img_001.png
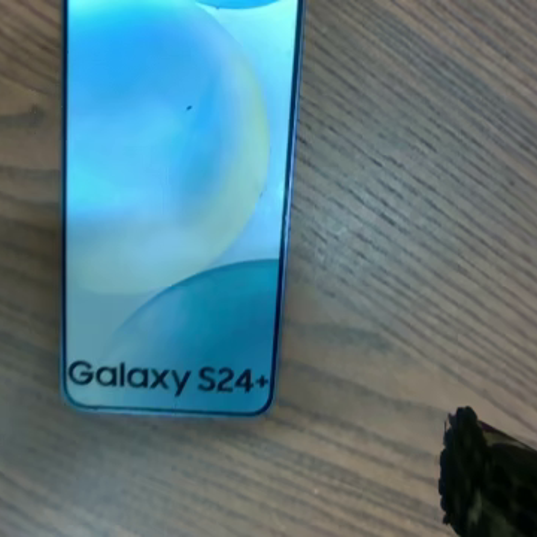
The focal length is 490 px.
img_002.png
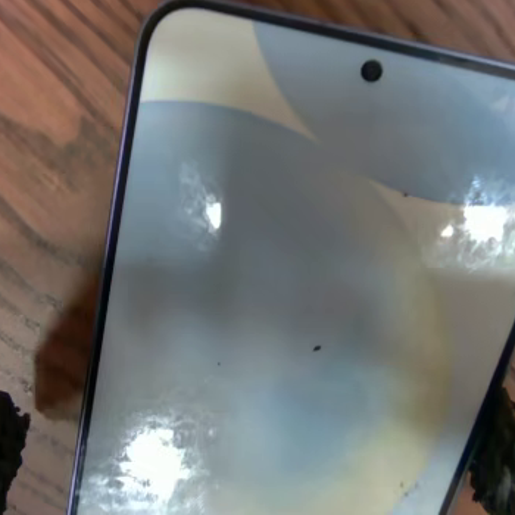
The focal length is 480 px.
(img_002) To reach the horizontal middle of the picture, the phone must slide left.
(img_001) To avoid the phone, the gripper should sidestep right.
